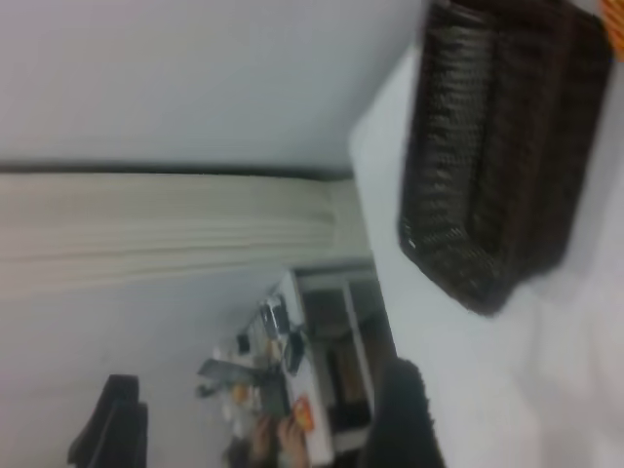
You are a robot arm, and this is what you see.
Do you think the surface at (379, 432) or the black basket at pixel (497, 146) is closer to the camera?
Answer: The surface at (379, 432).
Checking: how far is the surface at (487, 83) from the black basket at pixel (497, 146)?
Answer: 6.3 cm.
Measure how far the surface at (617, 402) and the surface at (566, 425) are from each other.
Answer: 6.7 cm.
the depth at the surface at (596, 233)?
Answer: 50.3 cm.
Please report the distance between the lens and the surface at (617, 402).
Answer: 49.8 cm.
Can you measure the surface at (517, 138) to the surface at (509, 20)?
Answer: 10.6 cm.
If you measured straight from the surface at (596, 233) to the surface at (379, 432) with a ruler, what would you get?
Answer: 47.7 cm.
